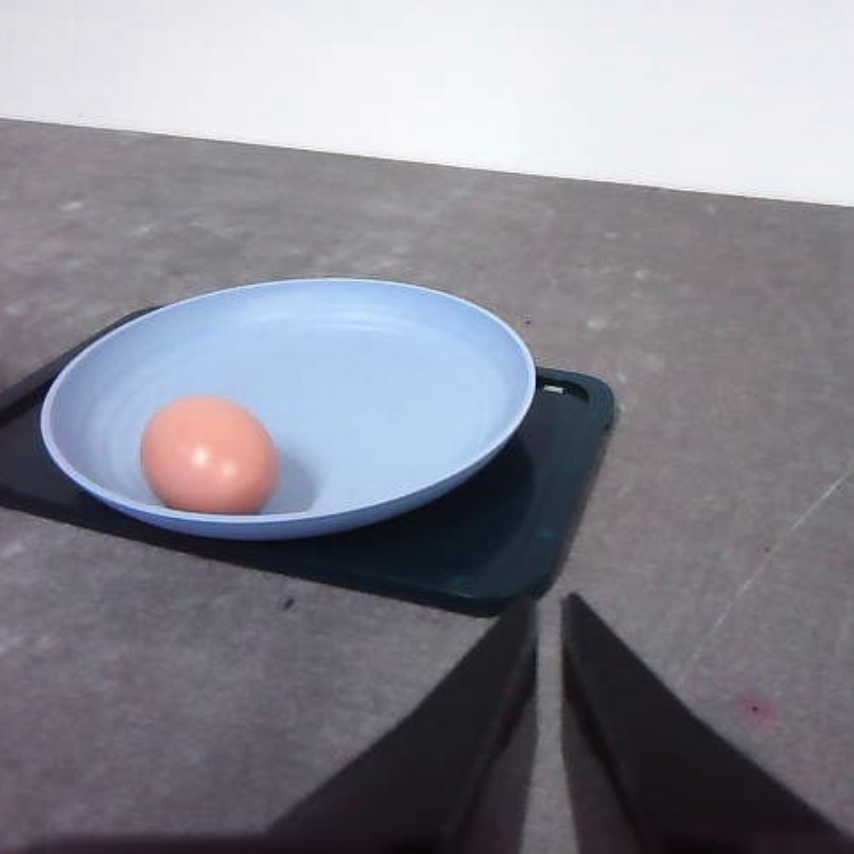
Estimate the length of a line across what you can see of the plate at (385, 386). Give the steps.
Physical size: about 18.8 cm
Edge pixels: (41, 409), (527, 409)
Apparent size = 527 - 41 = 486 px
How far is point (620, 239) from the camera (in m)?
0.59
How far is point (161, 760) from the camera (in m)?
0.23
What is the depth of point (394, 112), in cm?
70.6
